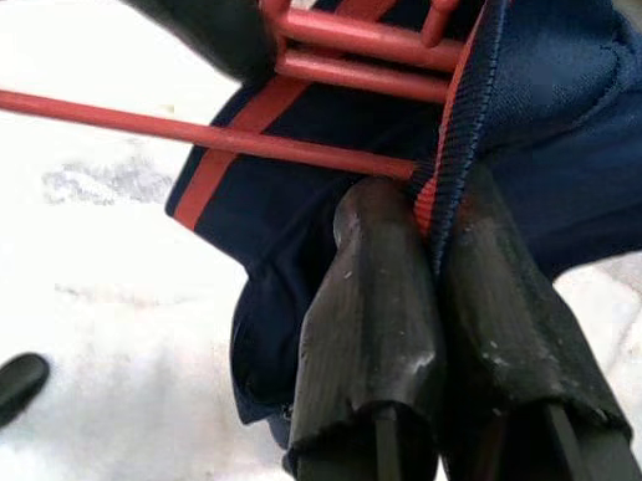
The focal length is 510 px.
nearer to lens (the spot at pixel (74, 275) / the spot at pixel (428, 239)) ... the spot at pixel (428, 239)
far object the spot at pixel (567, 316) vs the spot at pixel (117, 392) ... the spot at pixel (117, 392)
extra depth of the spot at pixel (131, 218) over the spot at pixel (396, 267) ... 76.9cm
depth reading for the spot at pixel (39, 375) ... 69.7cm
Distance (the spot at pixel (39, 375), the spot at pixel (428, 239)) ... 76.6cm
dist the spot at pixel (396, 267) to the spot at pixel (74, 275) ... 82.2cm
